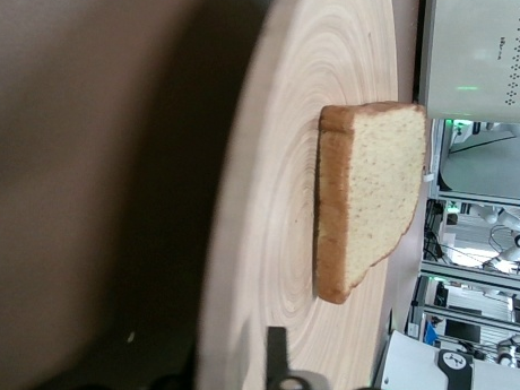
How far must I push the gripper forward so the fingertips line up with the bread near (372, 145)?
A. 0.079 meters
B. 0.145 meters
A
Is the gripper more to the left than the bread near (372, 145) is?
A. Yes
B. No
A
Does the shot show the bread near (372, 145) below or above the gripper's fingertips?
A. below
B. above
B
